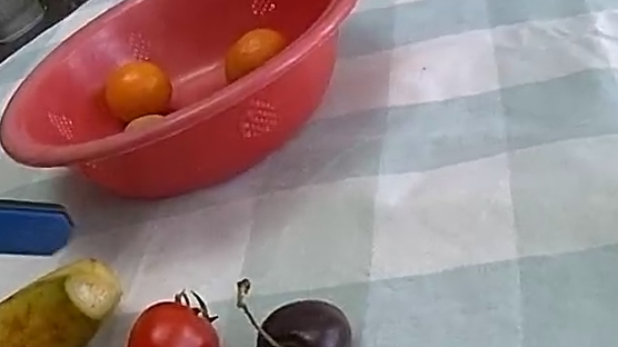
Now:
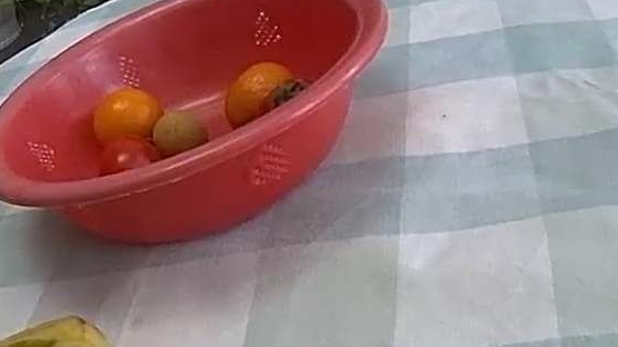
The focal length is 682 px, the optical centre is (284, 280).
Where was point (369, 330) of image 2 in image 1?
[351, 259]
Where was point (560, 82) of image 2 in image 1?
[533, 32]
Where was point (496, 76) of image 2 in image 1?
[473, 30]
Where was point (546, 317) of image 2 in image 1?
[507, 240]
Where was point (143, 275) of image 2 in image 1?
[155, 224]
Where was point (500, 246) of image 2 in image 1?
[469, 180]
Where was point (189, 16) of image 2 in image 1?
out of view
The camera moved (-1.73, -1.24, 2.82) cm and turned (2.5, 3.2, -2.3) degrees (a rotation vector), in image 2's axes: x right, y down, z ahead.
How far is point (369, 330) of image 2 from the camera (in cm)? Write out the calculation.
Same point in image 1: (351, 259)
Lens distortion: small
Without the rotation = (351, 259) rotated by (-2.5, -3.2, 2.3) degrees = (313, 291)
Shift in x = 313 - 369 = -56 px
Pixels from centre = 313 - 284 = 29 px
Depth = (focal length * move right - pixels from centre * move ahead) / shift = (682 * (-1.73) - 29 * 2.82) / (-56) = (-1179.86 - 81.78) / (-56) = -1261.64 / (-56) = 22.5 cm
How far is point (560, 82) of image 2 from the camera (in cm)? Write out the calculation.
Same point in image 1: (533, 32)
Lens distortion: too large to triangulate
Estimated depth ~ 28.4 cm
